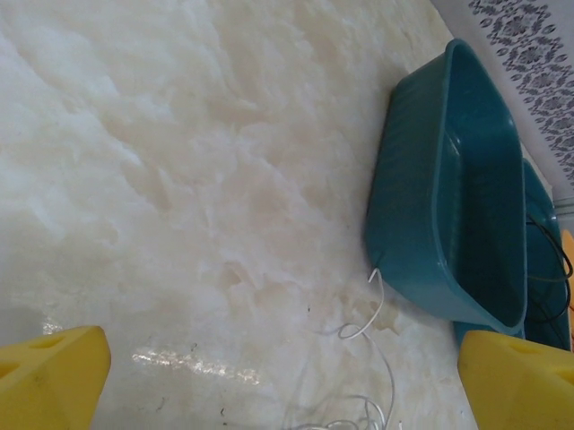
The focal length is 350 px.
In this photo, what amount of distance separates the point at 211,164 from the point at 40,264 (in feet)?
0.31

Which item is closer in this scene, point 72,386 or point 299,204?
point 72,386

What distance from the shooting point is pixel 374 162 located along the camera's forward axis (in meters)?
0.31

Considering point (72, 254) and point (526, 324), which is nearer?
point (72, 254)

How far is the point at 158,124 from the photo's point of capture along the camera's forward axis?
0.587 feet

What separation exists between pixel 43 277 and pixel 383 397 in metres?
0.24

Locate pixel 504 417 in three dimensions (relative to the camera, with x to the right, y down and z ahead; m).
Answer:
(0.049, 0.044, 0.077)

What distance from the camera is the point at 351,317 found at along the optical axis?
25.3 cm

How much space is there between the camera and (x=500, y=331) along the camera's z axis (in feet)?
0.85

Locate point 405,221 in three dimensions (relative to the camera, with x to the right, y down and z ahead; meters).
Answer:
(0.084, 0.003, 0.237)

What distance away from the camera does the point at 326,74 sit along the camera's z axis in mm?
282

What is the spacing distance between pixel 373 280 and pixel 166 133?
0.617ft

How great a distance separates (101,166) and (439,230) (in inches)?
12.37

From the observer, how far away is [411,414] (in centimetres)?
28.2

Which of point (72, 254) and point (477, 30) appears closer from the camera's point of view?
point (72, 254)

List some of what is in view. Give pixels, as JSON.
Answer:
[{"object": "thin white curly cable", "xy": [377, 313]}]

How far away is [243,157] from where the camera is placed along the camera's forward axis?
8.35 inches

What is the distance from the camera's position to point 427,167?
24.1cm
